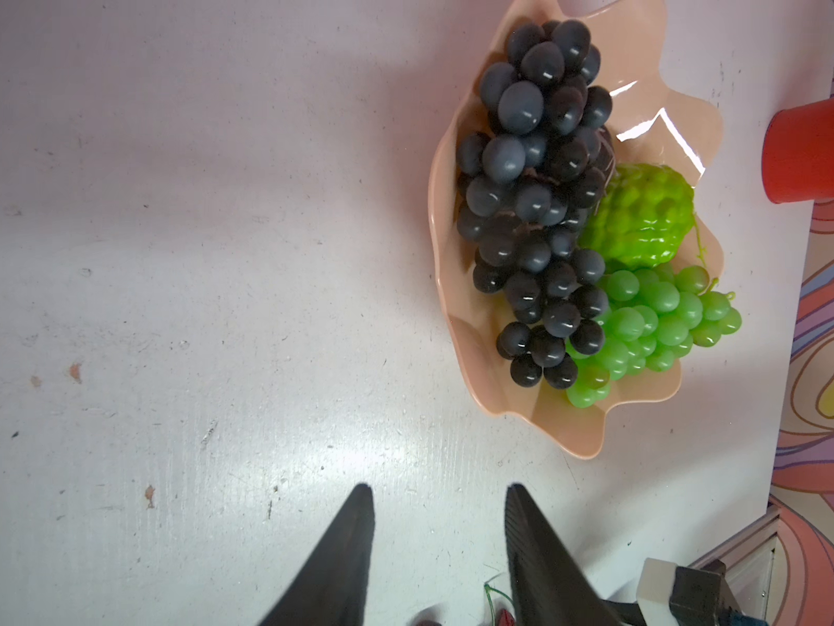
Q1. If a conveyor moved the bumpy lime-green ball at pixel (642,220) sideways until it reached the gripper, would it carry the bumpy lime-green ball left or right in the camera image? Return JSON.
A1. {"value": "left"}

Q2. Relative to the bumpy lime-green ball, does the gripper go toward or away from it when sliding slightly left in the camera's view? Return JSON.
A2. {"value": "away from"}

